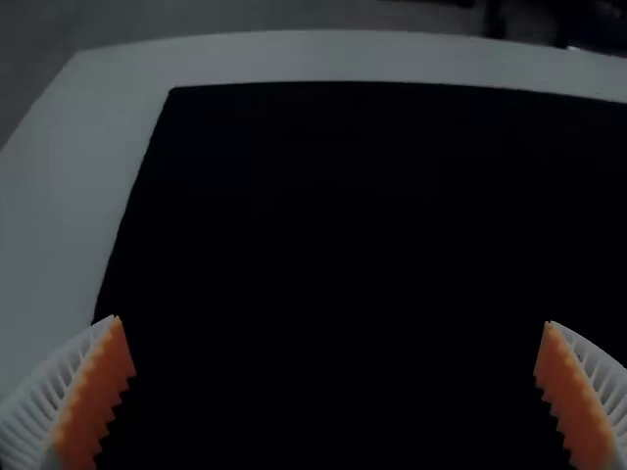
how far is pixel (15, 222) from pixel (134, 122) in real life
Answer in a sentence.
That's roughly 22.4 centimeters.
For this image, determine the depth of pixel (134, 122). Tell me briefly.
64.8 centimeters.
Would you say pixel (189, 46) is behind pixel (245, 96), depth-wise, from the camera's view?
yes
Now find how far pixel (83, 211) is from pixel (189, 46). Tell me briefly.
Around 46.2 centimeters, point to point.
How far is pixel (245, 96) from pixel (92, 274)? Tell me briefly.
Around 34.6 centimeters, point to point.
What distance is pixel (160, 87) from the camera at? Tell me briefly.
Approximately 72.7 centimeters.
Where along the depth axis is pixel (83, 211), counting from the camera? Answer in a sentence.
Its depth is about 51.4 centimeters.
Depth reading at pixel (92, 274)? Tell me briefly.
44.8 centimeters from the camera.
